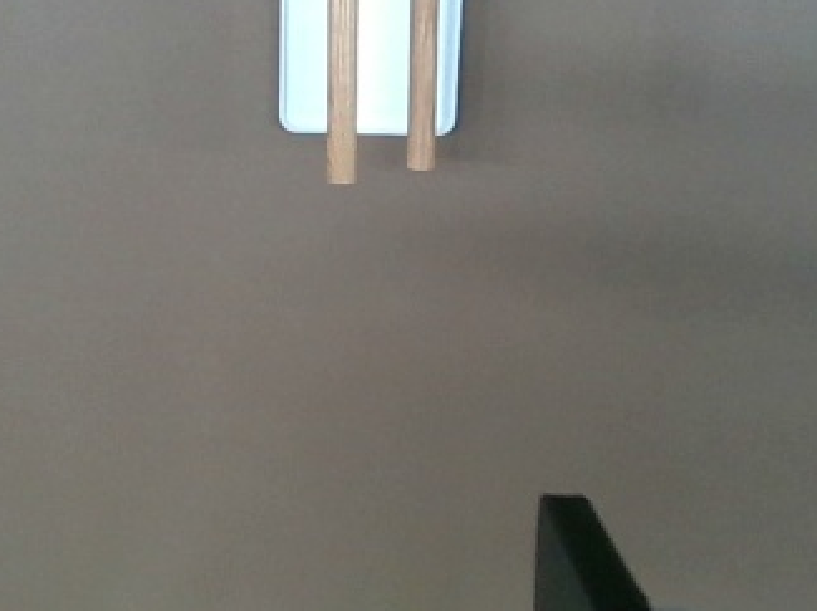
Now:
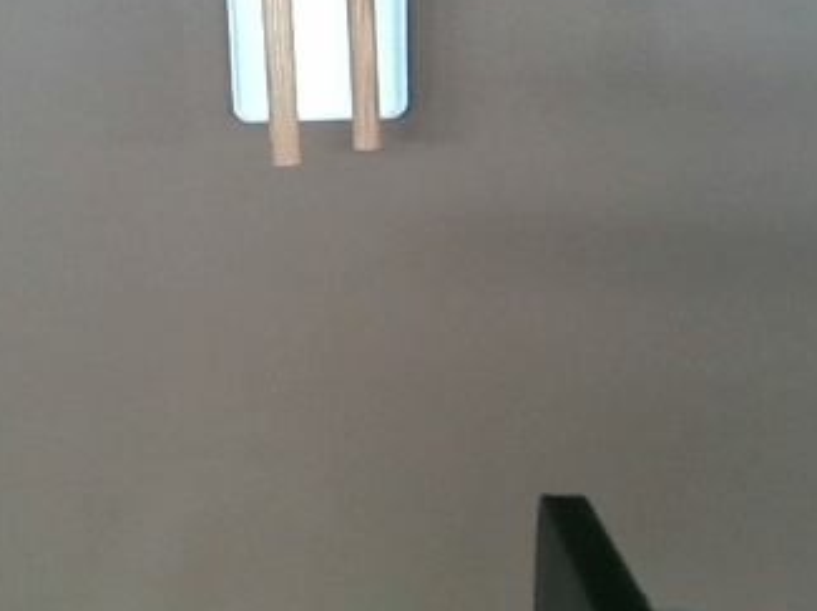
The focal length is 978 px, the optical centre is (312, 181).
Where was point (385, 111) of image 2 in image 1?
[438, 131]
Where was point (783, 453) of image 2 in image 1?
[806, 489]
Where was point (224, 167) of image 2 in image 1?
[266, 175]
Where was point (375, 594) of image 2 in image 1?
[390, 609]
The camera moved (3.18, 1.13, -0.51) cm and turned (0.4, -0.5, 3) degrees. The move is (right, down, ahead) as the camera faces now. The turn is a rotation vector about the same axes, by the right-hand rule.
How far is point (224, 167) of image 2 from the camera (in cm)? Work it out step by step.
Match in image 1: (266, 175)
Lens distortion: small
Corrected for the turn = (266, 175) rotated by (-0.4, 0.5, -3) degrees = (274, 184)
Disparity in x = 274 - 224 = 50 px
Pixels from centre = 274 - 312 = -38 px
Depth = (focal length * move right - pixels from centre * move ahead) / disparity = (978 * 3.18 - (-38) * (-0.51)) / 50 = (3110.04 - 19.38) / 50 = 3090.66 / 50 = 61.8 cm
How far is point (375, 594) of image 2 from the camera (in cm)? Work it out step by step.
Match in image 1: (390, 609)
Lens distortion: small
Corrected for the turn = (390, 609) rotated by (-0.4, 0.5, -3) degrees = (421, 613)
Disparity in x = 421 - 375 = 46 px
Pixels from centre = 421 - 312 = 109 px
Depth = (focal length * move right - pixels from centre * move ahead) / disparity = (978 * 3.18 - 109 * (-0.51)) / 46 = (3110.04 - (-55.59)) / 46 = 3165.63 / 46 = 68.8 cm
